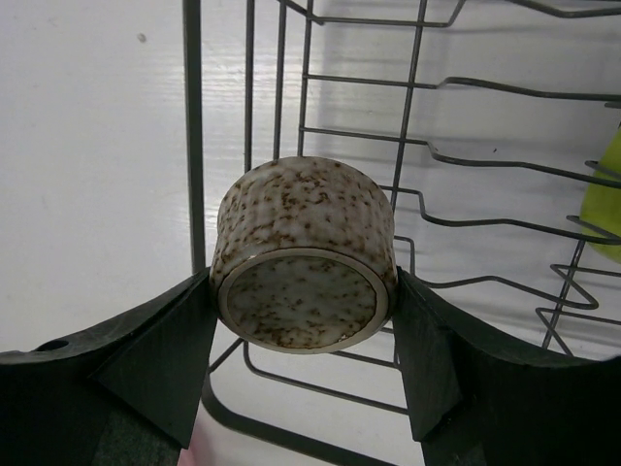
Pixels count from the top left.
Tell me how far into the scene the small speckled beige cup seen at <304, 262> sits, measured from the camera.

In camera coordinates, the small speckled beige cup seen at <304, 262> has a depth of 4.7 in.

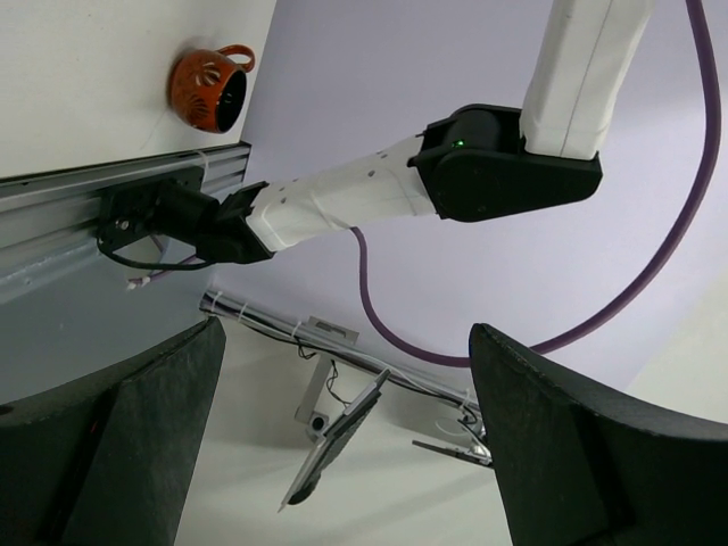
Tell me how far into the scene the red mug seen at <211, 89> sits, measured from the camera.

In camera coordinates, the red mug seen at <211, 89> has a depth of 17.4 in.

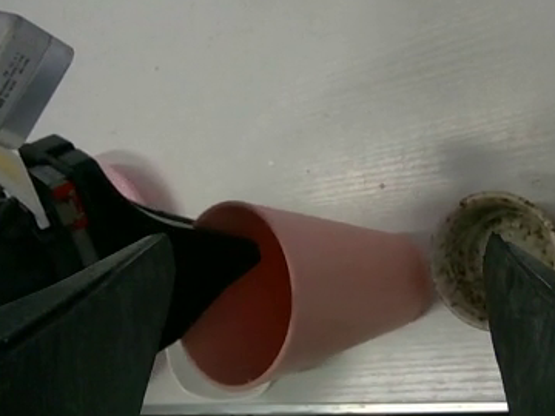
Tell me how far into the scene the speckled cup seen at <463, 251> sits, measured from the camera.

In camera coordinates, the speckled cup seen at <463, 251> has a depth of 13.4 in.

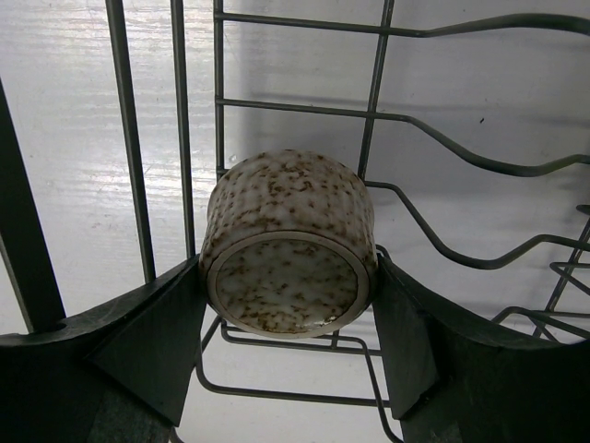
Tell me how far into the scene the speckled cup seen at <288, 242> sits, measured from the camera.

In camera coordinates, the speckled cup seen at <288, 242> has a depth of 4.5 in.

